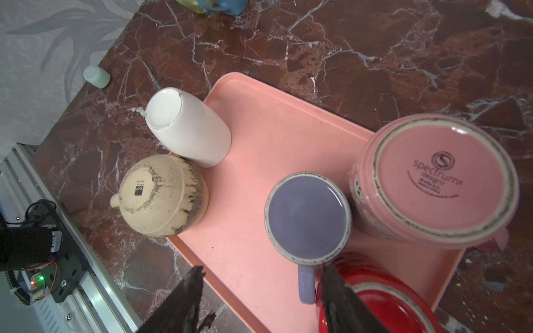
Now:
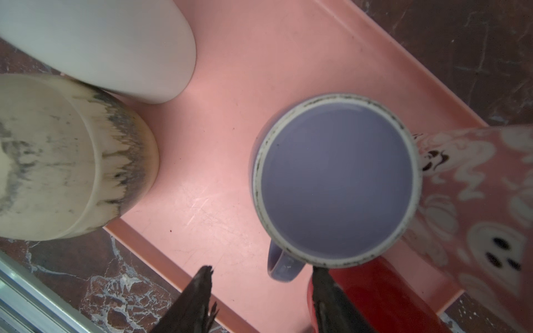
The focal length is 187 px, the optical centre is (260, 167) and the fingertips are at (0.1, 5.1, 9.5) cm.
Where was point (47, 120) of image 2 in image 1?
[168, 168]
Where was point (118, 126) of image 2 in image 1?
[192, 173]
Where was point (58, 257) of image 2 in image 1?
[139, 275]
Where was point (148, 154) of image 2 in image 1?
[204, 191]
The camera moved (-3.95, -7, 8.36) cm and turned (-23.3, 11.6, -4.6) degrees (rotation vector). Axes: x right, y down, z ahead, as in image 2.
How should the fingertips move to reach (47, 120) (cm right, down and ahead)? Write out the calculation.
In image 1: (168, 168)
Lens distortion: small
With the camera's turn undone = (168, 168) rotated by (23.3, -11.6, 4.6) degrees = (105, 70)
Disparity in x = 105 − 47 = 58 px
Pixels from centre = 105 − 260 = -155 px
Depth = (focal length × move right − pixels from centre × move ahead) ÷ disparity = (187 × (-3.95) − (-155) × 8.36) ÷ 58 = (-738.65 − (-1295.8)) ÷ 58 = 557.15 ÷ 58 = 9.6 cm
Right of the camera = (x − centre x) × depth ÷ focal length = (47 − 260) × 9.6 ÷ 187 = -10.9 cm
Down from the camera = (y − centre y) × depth ÷ focal length = (120 − 167) × 9.6 ÷ 187 = -2.4 cm
From the fingertips = (right, down, depth) − fingertips = (-10.9, -2.4, 9.6) − (0.1, 5.1, 9.5) = (-11.0, -7.5, 0.1) cm
Between the fingers? no
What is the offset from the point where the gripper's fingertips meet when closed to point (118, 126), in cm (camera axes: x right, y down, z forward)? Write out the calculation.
In image 1: (192, 173)
Lens distortion: small
With the camera's turn undone = (192, 173) rotated by (23.3, -11.6, 4.6) degrees = (139, 81)
Disparity in y = 81 − 126 = -45 px
Pixels from centre = 81 − 167 = -86 px
Depth = (focal length × move down − pixels from centre × move ahead) ÷ disparity = (187 × (-7) − (-86) × 8.36) ÷ (-45) = (-1309 − (-718.96)) ÷ (-45) = -590.04 ÷ (-45) = 13.1 cm
Right of the camera ≈ -10.0 cm
Down from the camera ≈ -2.7 cm
From the fingertips = (right, down, depth) − fingertips = (-10.0, -2.7, 13.1) − (0.1, 5.1, 9.5) = (-10.1, -7.8, 3.6) cm
Between the fingers? no
